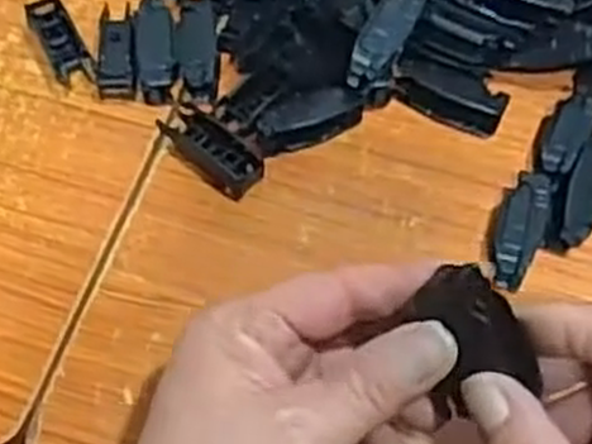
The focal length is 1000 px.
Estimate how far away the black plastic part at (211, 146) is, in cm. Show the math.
Edges: (172, 109), (252, 187)
Real span: about 4.7 cm
Span in the image = sqrt((252 - 172)^2 + (187 - 109)^2) = 112 px
Depth = focal length * real span / span in the image = 1000 * 4.7 / 112 = 42.0 cm
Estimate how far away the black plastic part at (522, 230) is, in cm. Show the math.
Edges: (540, 172), (504, 288)
Real span: about 5.0 cm
Span in the image = sqrt((540 - 504)^2 + (288 - 172)^2) = 121 px
Depth = focal length * real span / span in the image = 1000 * 5.0 / 121 = 41.3 cm
